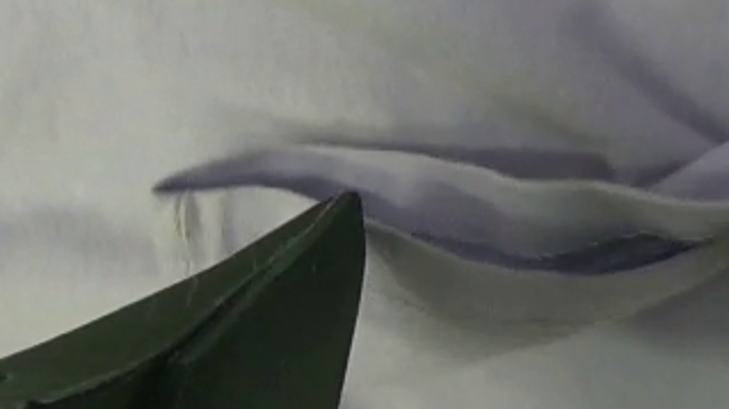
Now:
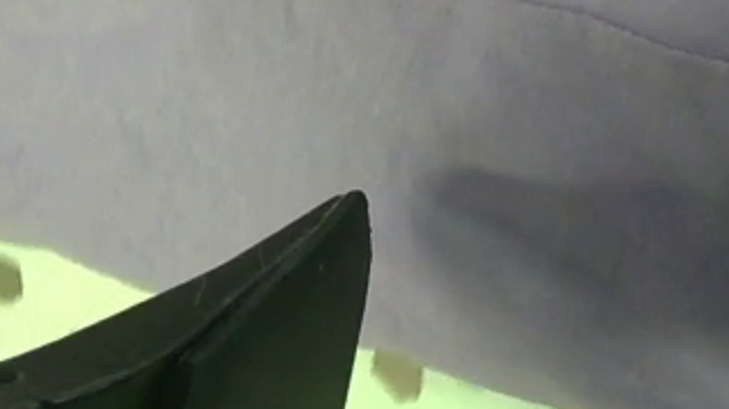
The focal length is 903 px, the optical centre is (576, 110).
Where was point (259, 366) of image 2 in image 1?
on the gripper
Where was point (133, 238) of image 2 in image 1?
out of view
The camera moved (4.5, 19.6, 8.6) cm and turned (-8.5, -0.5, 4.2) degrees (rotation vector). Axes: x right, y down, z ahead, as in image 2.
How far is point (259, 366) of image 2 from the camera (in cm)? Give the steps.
In image 1: it moves with the camera, so can't triangulate
Depth ≈ 9.7 cm
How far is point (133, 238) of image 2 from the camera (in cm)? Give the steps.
In image 1: out of view, so can't triangulate
Depth ≈ 19.8 cm
